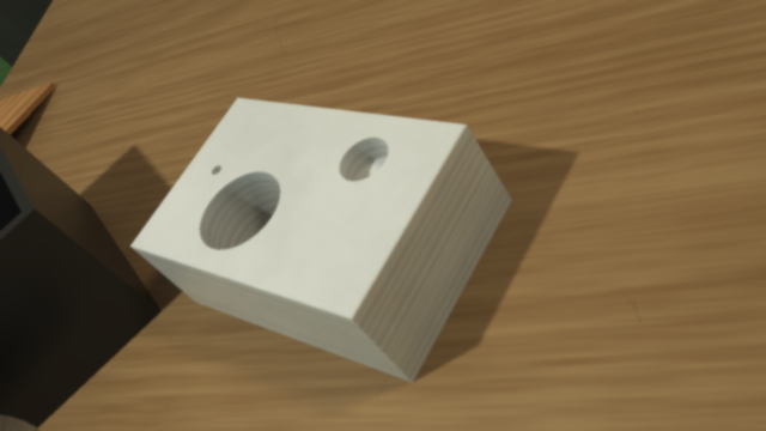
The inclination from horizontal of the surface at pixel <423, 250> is 90°.
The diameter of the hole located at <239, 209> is 3.8 cm.
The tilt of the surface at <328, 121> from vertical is 90°.
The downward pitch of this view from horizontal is 42°.
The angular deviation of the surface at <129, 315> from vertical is 0°.
